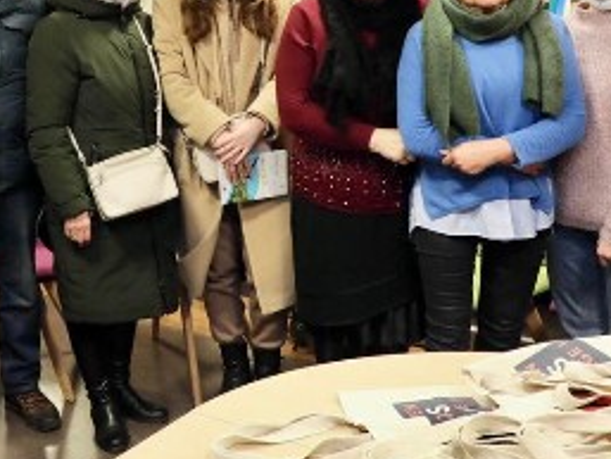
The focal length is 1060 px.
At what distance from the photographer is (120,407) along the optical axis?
121 inches

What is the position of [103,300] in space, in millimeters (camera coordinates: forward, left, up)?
(2788, 538, -192)

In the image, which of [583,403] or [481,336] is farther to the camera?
[481,336]

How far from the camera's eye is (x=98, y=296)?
2784mm

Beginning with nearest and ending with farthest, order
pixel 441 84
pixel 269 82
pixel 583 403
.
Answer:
1. pixel 583 403
2. pixel 441 84
3. pixel 269 82

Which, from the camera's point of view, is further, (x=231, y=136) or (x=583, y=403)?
(x=231, y=136)

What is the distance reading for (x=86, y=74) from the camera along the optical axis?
263 cm

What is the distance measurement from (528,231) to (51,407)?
1496 millimetres

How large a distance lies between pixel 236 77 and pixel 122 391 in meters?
0.99

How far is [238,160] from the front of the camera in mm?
2758

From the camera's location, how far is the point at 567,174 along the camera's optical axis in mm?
2489

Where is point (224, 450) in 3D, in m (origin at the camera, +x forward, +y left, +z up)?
(1.41, 0.11, -0.29)

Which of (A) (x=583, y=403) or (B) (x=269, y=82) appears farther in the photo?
(B) (x=269, y=82)

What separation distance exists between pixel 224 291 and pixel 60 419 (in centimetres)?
63

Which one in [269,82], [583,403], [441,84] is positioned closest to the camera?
[583,403]

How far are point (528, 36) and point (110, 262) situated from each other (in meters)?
1.19

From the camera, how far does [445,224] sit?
2.47 meters

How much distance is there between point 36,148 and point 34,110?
98mm

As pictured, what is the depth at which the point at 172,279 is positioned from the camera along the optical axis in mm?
2881

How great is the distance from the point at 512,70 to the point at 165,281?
3.52ft

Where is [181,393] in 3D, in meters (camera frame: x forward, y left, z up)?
(3.36, 0.39, -0.52)

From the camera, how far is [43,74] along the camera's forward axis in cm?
261

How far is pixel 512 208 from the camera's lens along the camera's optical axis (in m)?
2.43
